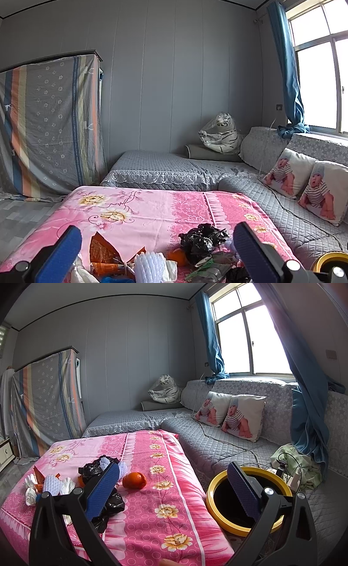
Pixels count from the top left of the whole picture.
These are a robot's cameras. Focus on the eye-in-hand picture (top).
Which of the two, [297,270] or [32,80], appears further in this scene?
[32,80]

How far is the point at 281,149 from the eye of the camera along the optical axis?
1682mm

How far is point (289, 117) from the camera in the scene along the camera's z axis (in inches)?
71.40

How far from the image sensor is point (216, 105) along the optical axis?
2.557 metres

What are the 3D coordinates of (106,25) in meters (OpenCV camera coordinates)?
(-0.893, -1.700, 2.215)

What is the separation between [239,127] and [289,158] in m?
1.324

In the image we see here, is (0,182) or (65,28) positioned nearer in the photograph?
(0,182)

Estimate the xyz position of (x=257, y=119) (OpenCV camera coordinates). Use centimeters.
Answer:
(124.7, -36.3, 266.0)

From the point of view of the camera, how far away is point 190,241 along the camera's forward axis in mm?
358

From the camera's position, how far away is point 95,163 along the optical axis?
6.234 feet

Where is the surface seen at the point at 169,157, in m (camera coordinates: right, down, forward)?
(-0.058, 0.191, 2.172)

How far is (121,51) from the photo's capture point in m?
2.293

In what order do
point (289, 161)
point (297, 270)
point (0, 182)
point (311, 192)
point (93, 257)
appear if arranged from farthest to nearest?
point (0, 182) > point (289, 161) > point (311, 192) > point (93, 257) > point (297, 270)

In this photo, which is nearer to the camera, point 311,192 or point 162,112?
point 311,192

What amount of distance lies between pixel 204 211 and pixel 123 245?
1.016 feet

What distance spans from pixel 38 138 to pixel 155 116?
4.821 ft

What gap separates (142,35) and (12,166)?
94.34 inches

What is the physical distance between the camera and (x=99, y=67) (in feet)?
6.831

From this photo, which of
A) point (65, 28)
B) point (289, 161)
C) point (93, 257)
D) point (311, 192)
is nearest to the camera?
point (93, 257)

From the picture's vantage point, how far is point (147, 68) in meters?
2.377

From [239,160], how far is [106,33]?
247.6 cm

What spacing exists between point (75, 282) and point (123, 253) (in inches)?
6.38

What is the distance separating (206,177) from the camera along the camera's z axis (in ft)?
5.173
